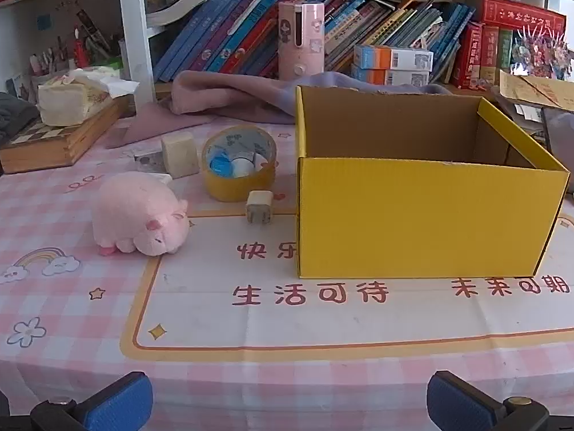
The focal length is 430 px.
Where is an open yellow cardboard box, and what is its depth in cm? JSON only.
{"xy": [421, 219], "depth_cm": 34.2}
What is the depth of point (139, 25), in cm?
65.5
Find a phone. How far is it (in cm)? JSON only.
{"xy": [568, 151], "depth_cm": 52.4}
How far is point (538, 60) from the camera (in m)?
0.677
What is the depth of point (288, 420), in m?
0.322
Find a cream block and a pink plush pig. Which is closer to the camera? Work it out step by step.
Cream block: pixel (179, 152), depth ≈ 52.9 cm
Pink plush pig: pixel (139, 216), depth ≈ 37.9 cm
Comparison: 37.9 < 52.9
Closer to the camera: pink plush pig
